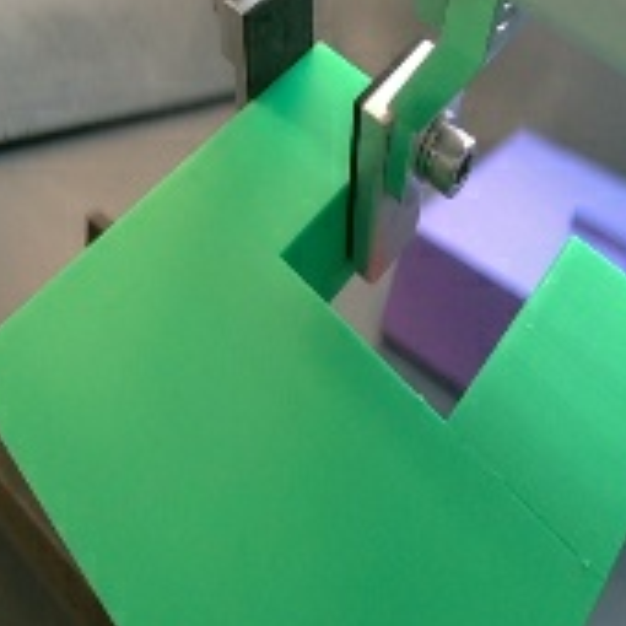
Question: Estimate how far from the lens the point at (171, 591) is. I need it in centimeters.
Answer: 8.8 centimeters

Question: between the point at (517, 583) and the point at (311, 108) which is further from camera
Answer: the point at (311, 108)

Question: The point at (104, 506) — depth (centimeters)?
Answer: 9.4 centimeters

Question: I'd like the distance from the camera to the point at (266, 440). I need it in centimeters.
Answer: 9.9 centimeters

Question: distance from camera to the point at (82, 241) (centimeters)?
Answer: 30.3 centimeters

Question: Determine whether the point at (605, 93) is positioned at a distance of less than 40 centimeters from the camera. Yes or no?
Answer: no

